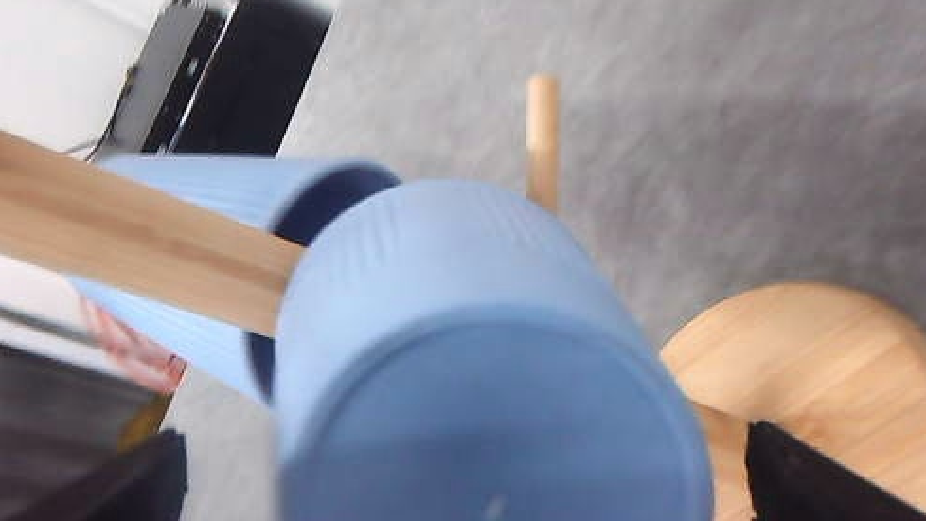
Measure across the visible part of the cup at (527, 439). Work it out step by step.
True size ≈ 5.3 cm
Edge pixels: (276, 448), (699, 433)
Apparent size = sqrt((699 - 276)^2 + (448 - 433)^2) = 423 px
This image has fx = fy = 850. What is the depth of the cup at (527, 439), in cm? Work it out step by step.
Depth = focal length * true size / apparent size = 850 * 5.3 / 423 = 10.7 cm
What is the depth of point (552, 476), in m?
0.11
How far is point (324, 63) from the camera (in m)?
0.91
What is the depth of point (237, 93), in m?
1.64
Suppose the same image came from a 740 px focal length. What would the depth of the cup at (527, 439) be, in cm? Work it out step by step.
Depth = focal length * true size / apparent size = 740 * 5.3 / 423 = 9.3 cm
